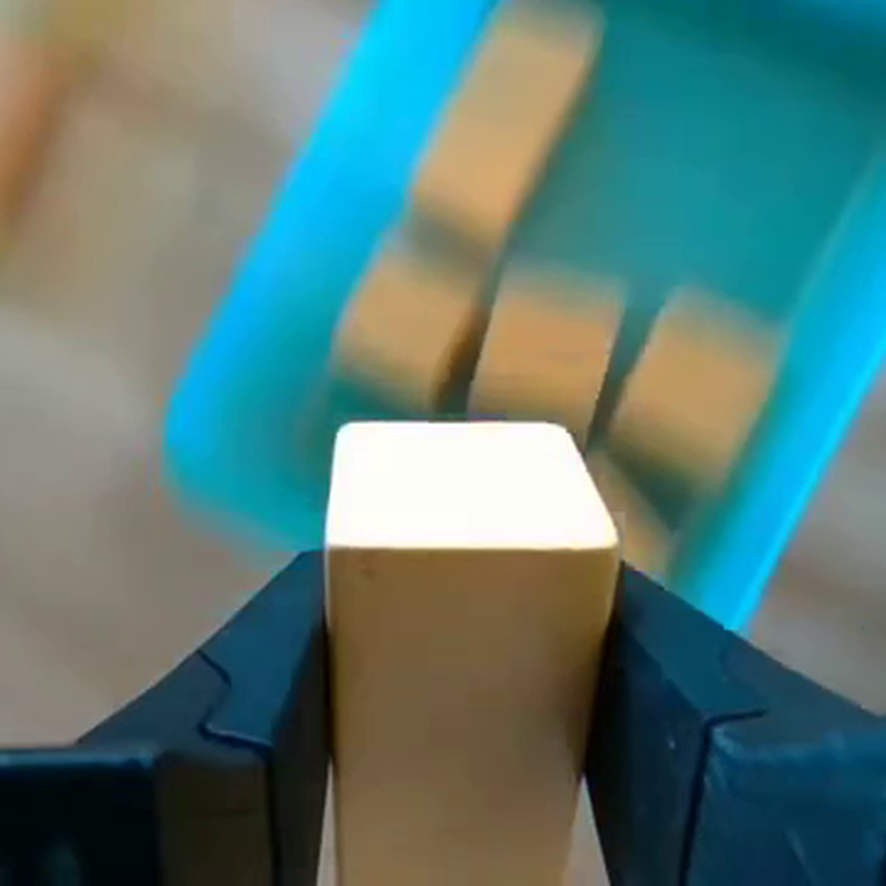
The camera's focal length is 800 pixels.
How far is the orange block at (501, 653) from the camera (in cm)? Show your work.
True span: about 2.7 cm
Endpoints: (331, 653), (599, 653)
Span in pixels = 599 - 331 = 268 px
Depth = focal length * true span / span in pixels = 800 * 2.7 / 268 = 8.1 cm
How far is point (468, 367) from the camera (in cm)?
21.1
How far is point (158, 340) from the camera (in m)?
0.255
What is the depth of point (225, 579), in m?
0.245
